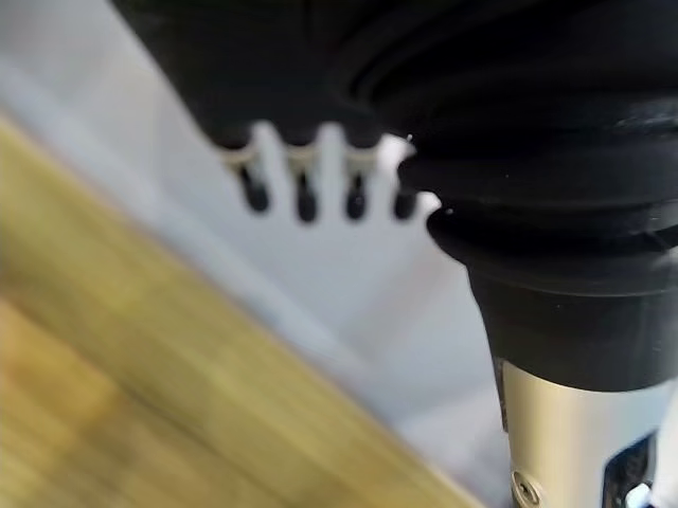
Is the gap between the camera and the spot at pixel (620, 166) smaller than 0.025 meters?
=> nope
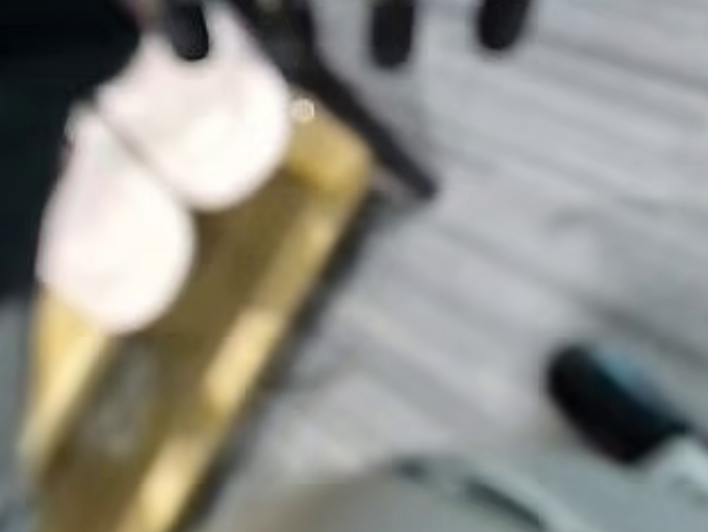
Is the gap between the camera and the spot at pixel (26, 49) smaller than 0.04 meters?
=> nope
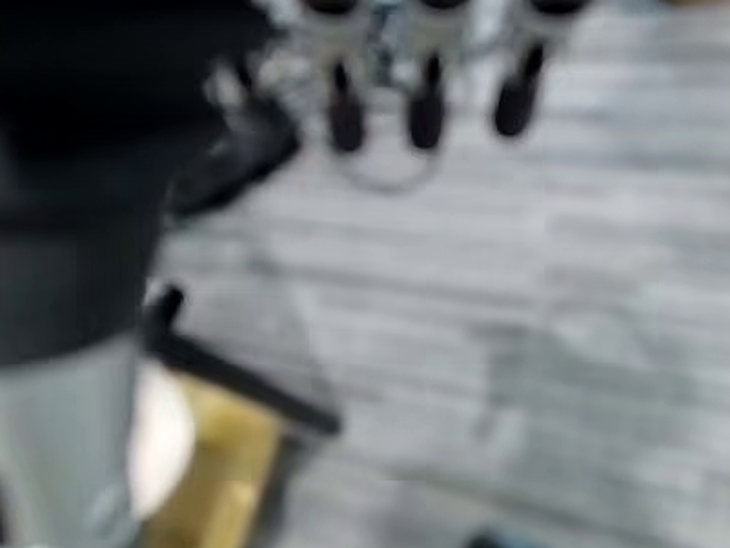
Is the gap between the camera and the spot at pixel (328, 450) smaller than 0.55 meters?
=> nope
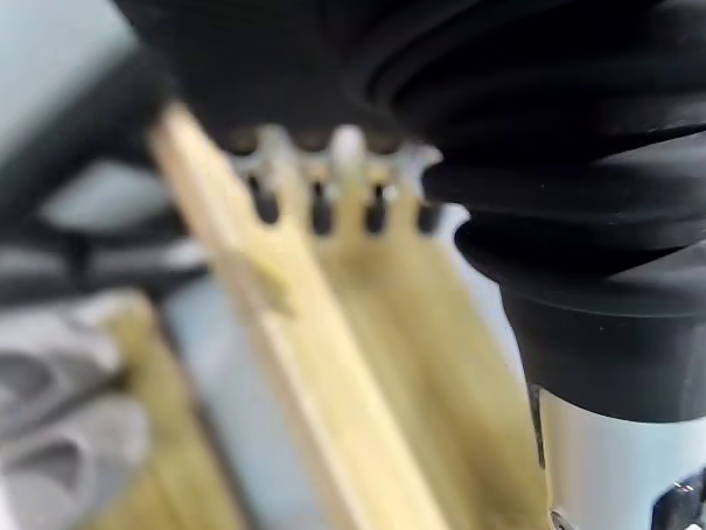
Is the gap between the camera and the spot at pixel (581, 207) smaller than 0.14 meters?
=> yep
